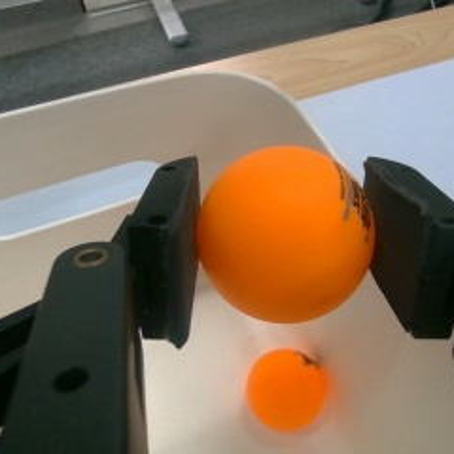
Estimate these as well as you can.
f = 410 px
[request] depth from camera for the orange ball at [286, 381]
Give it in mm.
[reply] The orange ball at [286, 381] has a depth from the camera of 213 millimetres.
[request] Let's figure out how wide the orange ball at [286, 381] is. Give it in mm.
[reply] The real-world width of the orange ball at [286, 381] is close to 41 millimetres.
